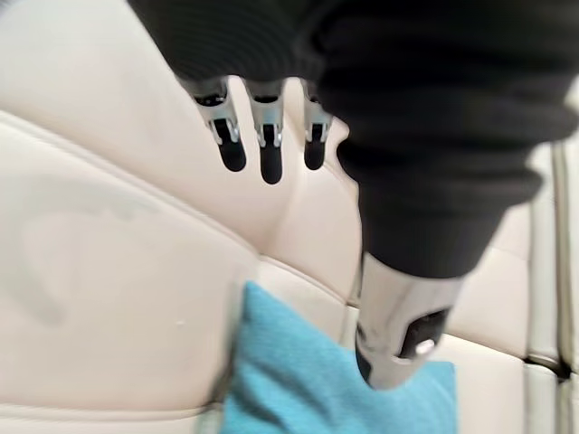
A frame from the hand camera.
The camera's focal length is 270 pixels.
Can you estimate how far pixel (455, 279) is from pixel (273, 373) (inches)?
11.8 in
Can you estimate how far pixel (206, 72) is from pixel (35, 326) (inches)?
8.5 in
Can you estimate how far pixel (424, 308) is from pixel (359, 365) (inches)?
1.5 in
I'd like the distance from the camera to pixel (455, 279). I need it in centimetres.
6.7 cm
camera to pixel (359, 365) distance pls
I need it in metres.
0.097 m
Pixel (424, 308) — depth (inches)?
2.8 in
